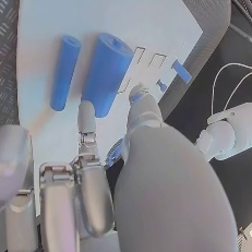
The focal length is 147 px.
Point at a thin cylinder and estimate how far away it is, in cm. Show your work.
Pixel: (65, 70)
Opposite edges: (57, 110), (72, 37)
Apparent size = √((72 - 57)² + (110 - 37)²) = 75 px
Real size ≈ 5.5 cm
Depth = focal length · real size / apparent size = 147 · 5.5 / 75 = 10.8 cm
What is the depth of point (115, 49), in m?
0.110
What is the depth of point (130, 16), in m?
0.125
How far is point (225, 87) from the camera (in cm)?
63.1
